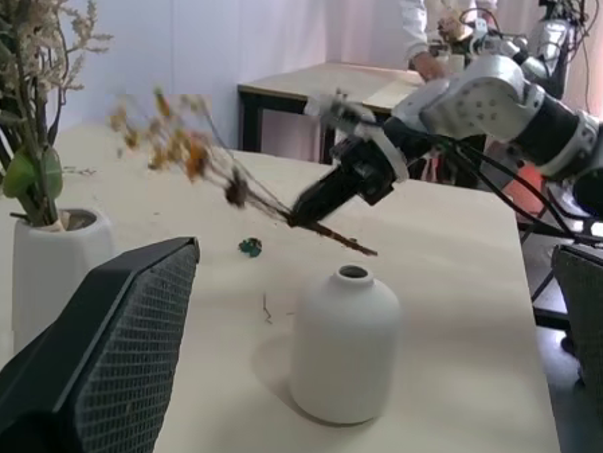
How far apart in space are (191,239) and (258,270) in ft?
1.33

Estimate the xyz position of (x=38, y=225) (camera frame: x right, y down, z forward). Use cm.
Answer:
(-13.6, -0.1, 28.3)

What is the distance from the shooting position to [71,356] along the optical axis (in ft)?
0.21

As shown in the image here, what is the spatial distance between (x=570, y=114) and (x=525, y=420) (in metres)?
0.25

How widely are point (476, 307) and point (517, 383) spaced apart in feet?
0.32

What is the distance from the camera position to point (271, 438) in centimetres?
32.0

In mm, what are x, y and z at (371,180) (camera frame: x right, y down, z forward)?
(59, -39, 445)

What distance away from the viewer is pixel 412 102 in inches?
17.85

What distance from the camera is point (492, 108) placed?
1.389ft

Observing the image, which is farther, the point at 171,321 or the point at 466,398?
the point at 466,398

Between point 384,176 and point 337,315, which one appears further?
point 384,176

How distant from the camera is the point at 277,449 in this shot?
0.31 metres

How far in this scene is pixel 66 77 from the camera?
0.25m

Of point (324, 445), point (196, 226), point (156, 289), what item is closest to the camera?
point (156, 289)

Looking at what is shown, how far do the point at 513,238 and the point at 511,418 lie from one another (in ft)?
1.14

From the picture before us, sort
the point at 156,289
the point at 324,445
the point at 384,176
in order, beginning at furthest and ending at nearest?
the point at 384,176
the point at 324,445
the point at 156,289

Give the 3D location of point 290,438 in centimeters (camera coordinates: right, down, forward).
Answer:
(-0.7, 12.9, 32.2)

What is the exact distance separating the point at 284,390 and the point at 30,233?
0.18 meters

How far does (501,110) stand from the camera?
423 mm

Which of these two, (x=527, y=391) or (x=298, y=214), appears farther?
(x=298, y=214)

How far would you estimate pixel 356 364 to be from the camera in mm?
322

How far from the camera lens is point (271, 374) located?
1.228 feet
